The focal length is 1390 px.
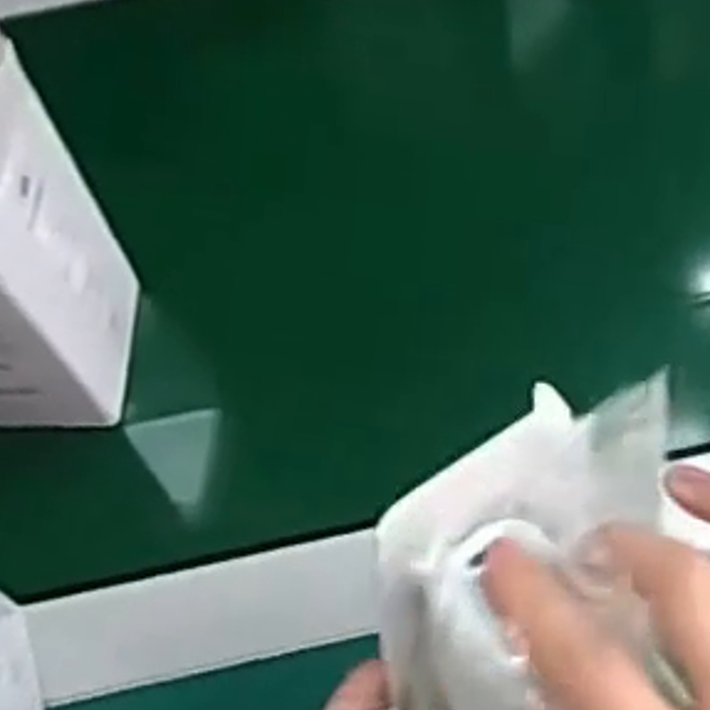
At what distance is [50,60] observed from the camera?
0.694 m

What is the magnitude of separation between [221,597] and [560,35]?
0.365 meters

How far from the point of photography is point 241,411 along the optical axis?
32.61 inches

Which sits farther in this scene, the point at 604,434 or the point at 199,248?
the point at 199,248

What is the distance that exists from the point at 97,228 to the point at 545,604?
31.7cm

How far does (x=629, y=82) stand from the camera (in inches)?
30.28

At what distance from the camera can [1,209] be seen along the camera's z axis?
49.6 cm

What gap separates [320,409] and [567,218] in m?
0.185

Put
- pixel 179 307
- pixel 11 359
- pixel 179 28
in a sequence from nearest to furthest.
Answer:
pixel 11 359 → pixel 179 28 → pixel 179 307

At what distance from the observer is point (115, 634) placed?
58.4 centimetres

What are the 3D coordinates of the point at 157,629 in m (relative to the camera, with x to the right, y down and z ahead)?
(-0.079, 0.109, 0.582)

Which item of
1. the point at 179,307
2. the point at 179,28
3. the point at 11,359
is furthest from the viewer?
the point at 179,307

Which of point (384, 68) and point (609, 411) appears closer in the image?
point (609, 411)

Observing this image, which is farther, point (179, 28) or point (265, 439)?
point (265, 439)

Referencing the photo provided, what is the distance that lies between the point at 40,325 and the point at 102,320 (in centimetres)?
5.8

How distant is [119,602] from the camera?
590 millimetres

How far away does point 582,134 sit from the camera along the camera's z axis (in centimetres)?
78.5

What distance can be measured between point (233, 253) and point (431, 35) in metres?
0.166

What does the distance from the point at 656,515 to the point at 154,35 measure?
0.452 metres

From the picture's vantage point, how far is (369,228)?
2.643 ft

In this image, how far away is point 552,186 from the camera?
0.802 metres

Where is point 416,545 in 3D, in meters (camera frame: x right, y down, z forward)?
(0.015, 0.044, 0.333)

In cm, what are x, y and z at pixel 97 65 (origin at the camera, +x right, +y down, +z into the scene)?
(-13.2, -14.8, 70.9)
